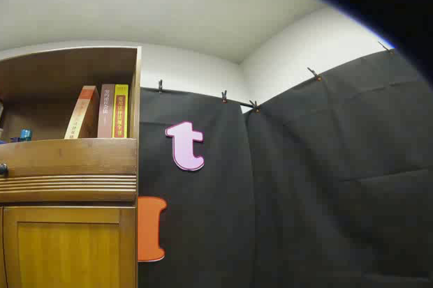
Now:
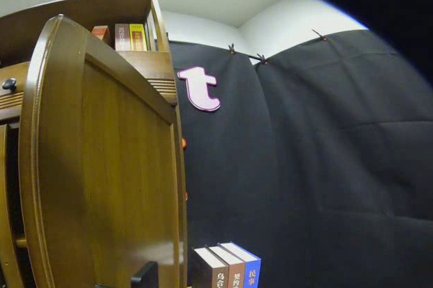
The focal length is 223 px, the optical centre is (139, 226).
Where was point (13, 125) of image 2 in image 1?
[7, 208]
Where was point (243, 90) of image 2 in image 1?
[229, 144]
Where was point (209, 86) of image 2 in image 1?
[195, 143]
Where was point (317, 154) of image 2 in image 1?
[293, 211]
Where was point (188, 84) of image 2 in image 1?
[174, 142]
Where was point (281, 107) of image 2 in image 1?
[264, 161]
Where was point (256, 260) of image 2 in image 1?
out of view
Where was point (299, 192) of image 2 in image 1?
[273, 247]
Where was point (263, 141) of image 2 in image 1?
[243, 197]
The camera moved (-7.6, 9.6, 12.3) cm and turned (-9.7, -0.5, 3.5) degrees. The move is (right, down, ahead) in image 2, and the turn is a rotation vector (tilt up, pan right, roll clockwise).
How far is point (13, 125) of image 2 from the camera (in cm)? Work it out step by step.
Match in image 1: (7, 208)
Lens distortion: too large to triangulate
Depth ≈ 30.7 cm
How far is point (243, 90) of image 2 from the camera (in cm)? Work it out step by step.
Match in image 1: (229, 144)
Lens distortion: too large to triangulate
Depth ≈ 87.9 cm
